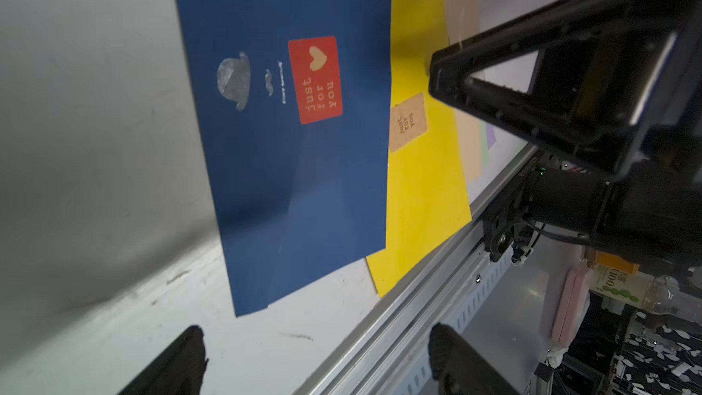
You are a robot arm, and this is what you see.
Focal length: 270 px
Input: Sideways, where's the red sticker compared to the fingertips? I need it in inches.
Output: 0.2 left
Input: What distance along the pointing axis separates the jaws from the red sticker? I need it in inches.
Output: 3.6
